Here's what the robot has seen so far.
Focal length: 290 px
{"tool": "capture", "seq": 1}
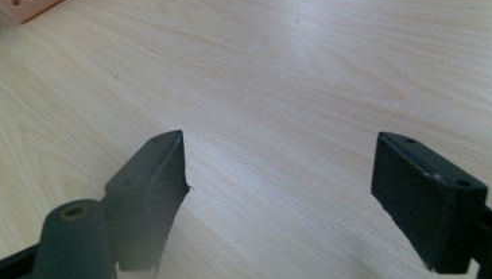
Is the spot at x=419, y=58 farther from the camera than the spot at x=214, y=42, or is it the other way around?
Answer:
the spot at x=214, y=42
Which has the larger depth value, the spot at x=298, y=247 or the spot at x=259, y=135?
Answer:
The spot at x=259, y=135 lies farther out.
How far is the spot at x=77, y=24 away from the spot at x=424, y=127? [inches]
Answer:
Estimated: 13.9 in.
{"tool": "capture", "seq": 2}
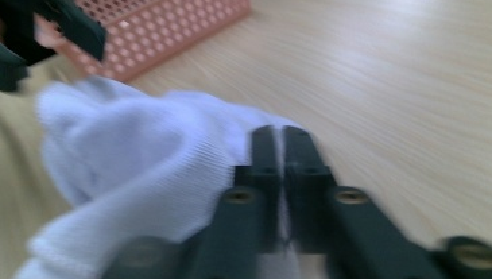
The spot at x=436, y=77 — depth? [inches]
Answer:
Roughly 11.4 in.
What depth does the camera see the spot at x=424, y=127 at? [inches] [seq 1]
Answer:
Maybe 6.4 in.
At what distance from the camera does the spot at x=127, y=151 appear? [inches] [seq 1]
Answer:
The camera is 7.9 in from the spot at x=127, y=151.
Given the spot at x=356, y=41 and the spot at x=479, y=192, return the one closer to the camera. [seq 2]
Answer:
Pretty sure it's the spot at x=479, y=192.
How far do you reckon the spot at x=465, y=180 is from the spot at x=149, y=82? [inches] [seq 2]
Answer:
Around 13.9 in.
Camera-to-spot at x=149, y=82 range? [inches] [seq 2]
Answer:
Approximately 15.2 in.
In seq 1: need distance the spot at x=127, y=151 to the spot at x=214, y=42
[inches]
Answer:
Roughly 4.7 in in a straight line.
